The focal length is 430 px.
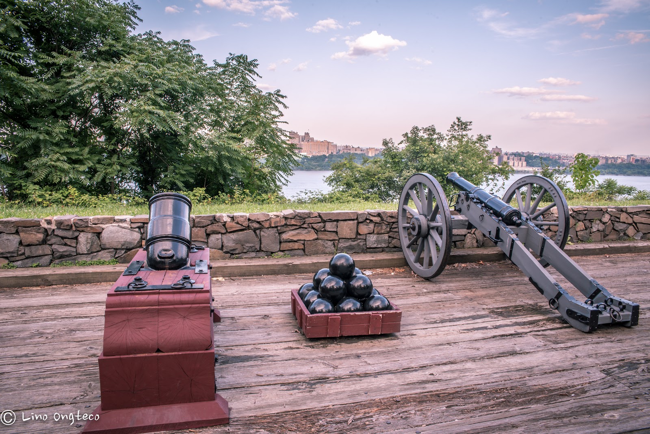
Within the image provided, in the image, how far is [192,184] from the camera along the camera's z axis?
29.2ft

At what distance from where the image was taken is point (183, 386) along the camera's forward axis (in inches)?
92.1

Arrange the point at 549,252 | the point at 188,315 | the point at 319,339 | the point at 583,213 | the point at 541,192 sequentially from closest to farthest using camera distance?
the point at 188,315 < the point at 319,339 < the point at 549,252 < the point at 541,192 < the point at 583,213

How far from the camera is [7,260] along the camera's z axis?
4797 millimetres

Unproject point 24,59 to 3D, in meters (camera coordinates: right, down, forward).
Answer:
(-5.62, -2.94, 8.05)

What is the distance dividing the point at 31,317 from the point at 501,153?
13.5m

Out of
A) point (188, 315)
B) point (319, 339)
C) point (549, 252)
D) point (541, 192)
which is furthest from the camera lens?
point (541, 192)

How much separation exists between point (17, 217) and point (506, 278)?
583 centimetres

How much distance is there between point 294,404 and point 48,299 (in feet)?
9.96

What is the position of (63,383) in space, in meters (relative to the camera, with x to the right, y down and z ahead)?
(-1.62, 1.03, 2.66)

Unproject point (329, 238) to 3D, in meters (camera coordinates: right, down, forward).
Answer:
(0.06, 0.28, 5.61)

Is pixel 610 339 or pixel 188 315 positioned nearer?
pixel 188 315

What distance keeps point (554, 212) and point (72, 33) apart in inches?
372

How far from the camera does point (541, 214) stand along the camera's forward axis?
5.59 metres

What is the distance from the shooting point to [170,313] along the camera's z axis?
2.31 metres

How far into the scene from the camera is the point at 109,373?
223cm

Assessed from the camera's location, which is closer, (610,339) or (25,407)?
(25,407)

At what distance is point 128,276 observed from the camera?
2.53 meters

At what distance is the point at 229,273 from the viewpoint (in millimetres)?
5059

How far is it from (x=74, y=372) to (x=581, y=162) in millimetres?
9985

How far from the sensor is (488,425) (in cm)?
231

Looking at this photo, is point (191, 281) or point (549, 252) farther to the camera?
point (549, 252)

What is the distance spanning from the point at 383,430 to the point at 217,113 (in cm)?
864
